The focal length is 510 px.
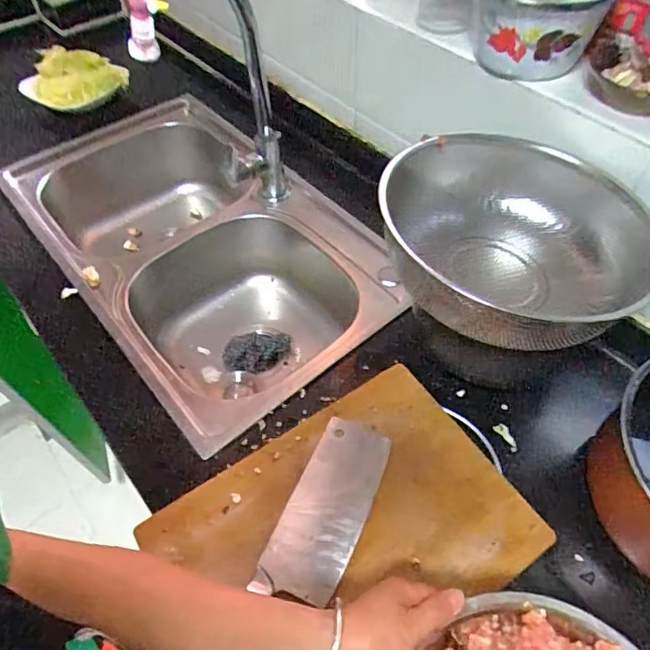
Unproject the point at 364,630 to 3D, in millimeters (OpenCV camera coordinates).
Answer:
(30, 231, 388)

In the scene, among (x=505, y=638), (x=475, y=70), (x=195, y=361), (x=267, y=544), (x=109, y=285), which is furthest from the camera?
(x=195, y=361)

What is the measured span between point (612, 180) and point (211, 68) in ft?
2.801

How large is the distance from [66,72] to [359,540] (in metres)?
1.046

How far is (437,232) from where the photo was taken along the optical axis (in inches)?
24.09

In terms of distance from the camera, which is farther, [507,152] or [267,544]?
[507,152]

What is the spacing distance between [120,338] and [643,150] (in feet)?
2.214

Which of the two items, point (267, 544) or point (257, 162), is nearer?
point (267, 544)

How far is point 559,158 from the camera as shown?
586 millimetres

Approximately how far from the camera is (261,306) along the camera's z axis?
3.115 feet

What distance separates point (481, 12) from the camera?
574 mm

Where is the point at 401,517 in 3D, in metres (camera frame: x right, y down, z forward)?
(0.083, 0.207, 0.548)

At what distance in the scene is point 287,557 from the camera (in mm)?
517

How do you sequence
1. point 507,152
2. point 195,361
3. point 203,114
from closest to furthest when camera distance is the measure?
point 507,152
point 195,361
point 203,114

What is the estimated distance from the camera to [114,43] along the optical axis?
1179 millimetres

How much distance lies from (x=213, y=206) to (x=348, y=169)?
1.128 feet

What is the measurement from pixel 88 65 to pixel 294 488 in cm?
94.1

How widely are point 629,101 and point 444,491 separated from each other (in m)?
0.484

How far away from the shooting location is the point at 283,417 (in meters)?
0.623

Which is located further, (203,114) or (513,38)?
(203,114)

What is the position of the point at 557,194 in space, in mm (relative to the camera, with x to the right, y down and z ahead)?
(280, -157, 597)

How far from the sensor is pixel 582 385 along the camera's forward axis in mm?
625

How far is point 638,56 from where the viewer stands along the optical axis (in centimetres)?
54.1
